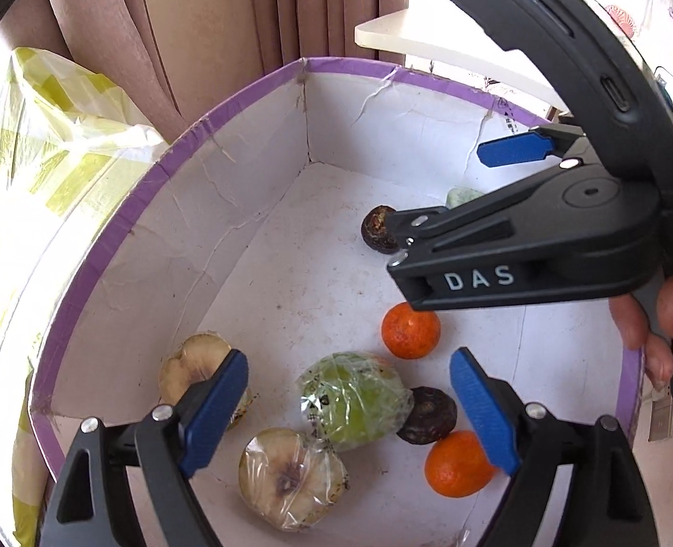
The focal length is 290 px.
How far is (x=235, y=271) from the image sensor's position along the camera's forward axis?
22.3cm

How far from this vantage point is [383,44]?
217 millimetres

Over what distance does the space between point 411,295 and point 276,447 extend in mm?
115

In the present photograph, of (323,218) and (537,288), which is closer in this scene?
(537,288)

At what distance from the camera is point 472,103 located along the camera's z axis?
0.18 meters

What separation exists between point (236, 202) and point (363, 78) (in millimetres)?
139

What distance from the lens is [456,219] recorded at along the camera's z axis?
80 mm

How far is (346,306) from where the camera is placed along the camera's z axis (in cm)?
20.7

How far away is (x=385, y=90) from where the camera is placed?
19.7cm

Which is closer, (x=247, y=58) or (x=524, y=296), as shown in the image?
(x=524, y=296)

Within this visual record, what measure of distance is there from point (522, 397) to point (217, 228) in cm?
25.3

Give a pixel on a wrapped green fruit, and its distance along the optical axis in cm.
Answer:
(356, 400), 13.3 cm

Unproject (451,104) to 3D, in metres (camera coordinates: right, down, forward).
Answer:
(0.088, -0.133, 0.186)

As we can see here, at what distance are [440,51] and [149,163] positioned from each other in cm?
25.8

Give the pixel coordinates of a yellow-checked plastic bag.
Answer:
(36, 155)

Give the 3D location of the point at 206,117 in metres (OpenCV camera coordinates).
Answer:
(-0.081, -0.095, 0.146)

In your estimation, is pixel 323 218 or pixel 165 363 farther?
pixel 323 218

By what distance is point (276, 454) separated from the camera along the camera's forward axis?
132 millimetres

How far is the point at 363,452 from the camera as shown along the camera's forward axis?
156 millimetres
